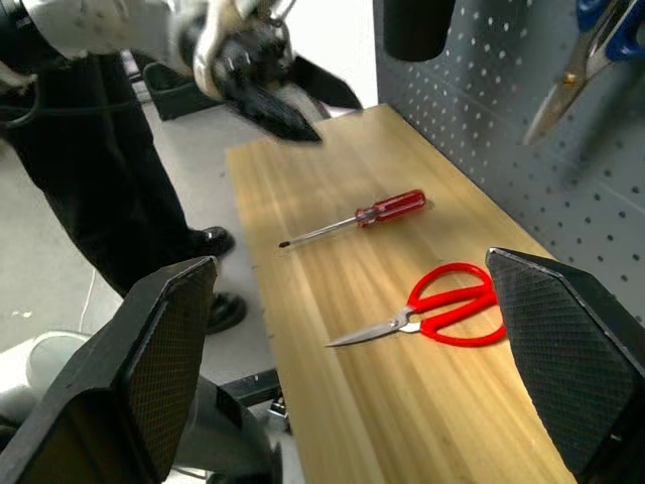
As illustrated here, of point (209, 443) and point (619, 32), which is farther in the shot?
point (209, 443)

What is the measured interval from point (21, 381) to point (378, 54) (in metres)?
0.671

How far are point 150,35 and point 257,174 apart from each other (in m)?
0.294

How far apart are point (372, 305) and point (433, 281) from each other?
6.6 centimetres

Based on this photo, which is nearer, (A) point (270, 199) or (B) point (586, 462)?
(B) point (586, 462)

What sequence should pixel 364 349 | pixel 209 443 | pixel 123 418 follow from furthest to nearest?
pixel 209 443 → pixel 364 349 → pixel 123 418

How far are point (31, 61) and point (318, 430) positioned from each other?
0.357 meters

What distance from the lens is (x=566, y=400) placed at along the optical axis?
7.3 centimetres

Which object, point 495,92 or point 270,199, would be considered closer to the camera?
point 495,92

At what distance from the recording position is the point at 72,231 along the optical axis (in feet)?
2.690

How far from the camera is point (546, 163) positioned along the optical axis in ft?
1.200

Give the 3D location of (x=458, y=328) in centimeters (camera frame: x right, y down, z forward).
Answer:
(12.4, 7.5, 34.7)

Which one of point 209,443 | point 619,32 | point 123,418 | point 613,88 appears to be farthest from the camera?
point 209,443

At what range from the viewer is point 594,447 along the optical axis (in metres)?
0.066

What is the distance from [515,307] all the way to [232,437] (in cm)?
47.1

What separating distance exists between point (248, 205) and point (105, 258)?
523 mm

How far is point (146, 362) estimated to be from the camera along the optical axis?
0.211 ft

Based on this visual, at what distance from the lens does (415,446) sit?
28.0 centimetres

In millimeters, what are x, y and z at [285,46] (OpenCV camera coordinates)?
(-21, -139, 282)

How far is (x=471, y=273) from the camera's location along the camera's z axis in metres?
0.388

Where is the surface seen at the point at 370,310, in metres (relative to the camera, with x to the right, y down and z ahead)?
(0.052, 0.064, 0.374)

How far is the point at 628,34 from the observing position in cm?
22.4

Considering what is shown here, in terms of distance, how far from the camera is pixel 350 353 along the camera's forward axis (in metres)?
0.344
